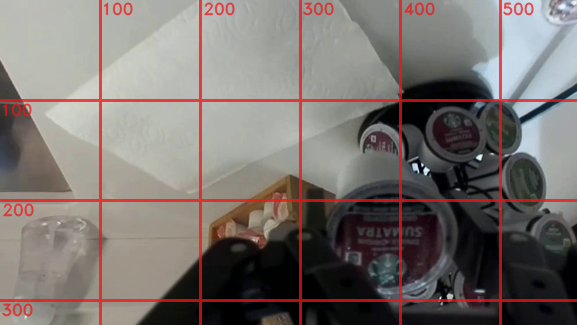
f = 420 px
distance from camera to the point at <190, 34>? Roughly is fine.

Approx. 332 millimetres.

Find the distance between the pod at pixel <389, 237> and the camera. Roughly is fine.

Approx. 151 millimetres.

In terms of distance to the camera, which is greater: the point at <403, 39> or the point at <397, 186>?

The point at <403, 39>.

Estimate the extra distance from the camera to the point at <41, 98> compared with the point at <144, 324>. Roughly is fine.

Approx. 292 millimetres.

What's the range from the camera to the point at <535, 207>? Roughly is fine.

Approx. 334 millimetres.

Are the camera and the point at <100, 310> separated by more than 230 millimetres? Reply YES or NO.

YES.

